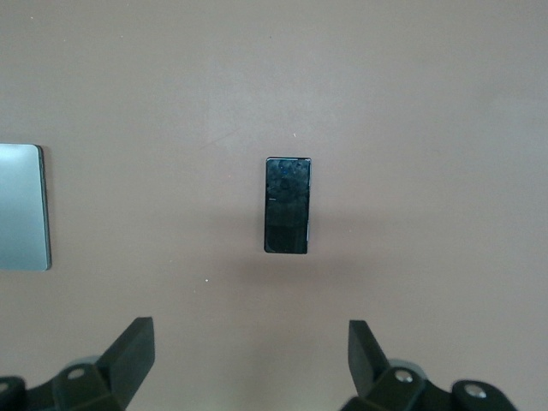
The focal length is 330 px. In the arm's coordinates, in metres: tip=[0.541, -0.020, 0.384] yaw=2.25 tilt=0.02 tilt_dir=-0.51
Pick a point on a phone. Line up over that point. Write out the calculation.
Phone: at (288, 173)
Where the gripper would land: (271, 214)
Error right in the image ≈ 0.027 m
Error up in the image ≈ 0.067 m
Image right, in the arm's axes = (cos(yaw), sin(yaw)) = (cos(2.25), sin(2.25)) = (-0.628, 0.778)
Image up, in the arm's axes = (-sin(yaw), cos(yaw)) = (-0.778, -0.628)
Move = error right * image right + error up * image up = 0.027 * (-0.628, 0.778) + 0.067 * (-0.778, -0.628) = (-0.069, -0.021) m
Target = tip + move = (0.541, -0.020) + (-0.069, -0.021) = (0.472, -0.041) m
Distance to move = sqrt((-0.069)^2 + (-0.021)^2) = 0.072 m
Lined up before moving (within 0.02 m)? 0.072 >= 0.02, so no
